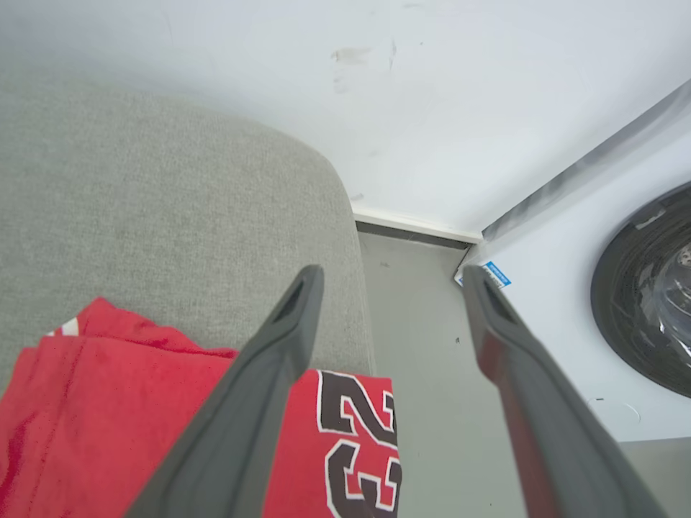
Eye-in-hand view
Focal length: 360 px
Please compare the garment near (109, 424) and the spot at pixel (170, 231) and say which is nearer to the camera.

the garment near (109, 424)

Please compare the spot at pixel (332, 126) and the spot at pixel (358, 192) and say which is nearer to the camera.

the spot at pixel (332, 126)

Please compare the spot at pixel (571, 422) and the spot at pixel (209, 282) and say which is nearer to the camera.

the spot at pixel (571, 422)

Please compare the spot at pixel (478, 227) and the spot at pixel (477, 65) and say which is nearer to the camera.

the spot at pixel (477, 65)

